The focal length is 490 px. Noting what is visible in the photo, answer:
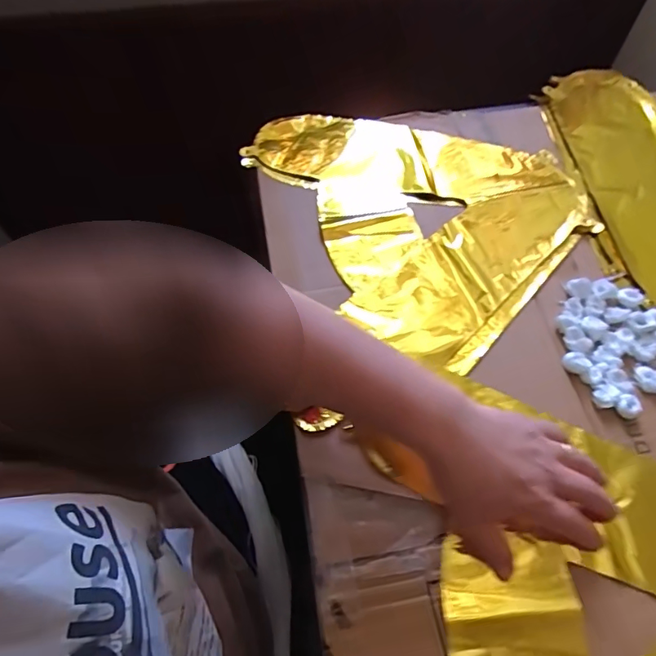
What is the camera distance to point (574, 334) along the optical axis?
1.473 ft

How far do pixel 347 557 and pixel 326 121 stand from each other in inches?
19.81

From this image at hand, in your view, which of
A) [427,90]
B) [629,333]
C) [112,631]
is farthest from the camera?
[427,90]

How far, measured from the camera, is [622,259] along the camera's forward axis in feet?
1.680

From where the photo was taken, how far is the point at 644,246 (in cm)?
51.4

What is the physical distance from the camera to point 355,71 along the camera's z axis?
0.834 m

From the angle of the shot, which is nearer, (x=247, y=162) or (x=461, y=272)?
(x=461, y=272)

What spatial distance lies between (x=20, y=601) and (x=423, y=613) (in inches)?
10.29

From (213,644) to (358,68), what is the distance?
84.0cm

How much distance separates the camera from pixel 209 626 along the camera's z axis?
0.387m

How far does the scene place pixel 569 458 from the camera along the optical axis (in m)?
0.357

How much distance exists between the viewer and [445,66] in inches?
34.93

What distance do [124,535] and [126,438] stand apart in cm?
9.5

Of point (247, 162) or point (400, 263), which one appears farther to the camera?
point (247, 162)

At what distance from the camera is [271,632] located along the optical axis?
50.5 centimetres

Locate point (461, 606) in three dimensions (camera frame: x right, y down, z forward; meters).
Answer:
(0.096, 0.200, 0.349)

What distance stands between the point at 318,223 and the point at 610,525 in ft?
1.259

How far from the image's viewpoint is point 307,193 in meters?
0.556

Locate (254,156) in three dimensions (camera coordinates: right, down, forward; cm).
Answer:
(-8.8, -20.8, 58.8)

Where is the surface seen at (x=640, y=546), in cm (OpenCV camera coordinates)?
(23.9, 16.7, 37.0)

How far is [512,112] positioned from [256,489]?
565mm

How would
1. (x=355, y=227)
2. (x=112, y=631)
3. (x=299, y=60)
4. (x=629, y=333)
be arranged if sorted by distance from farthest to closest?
(x=299, y=60) > (x=355, y=227) > (x=629, y=333) > (x=112, y=631)

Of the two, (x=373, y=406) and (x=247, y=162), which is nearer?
(x=373, y=406)
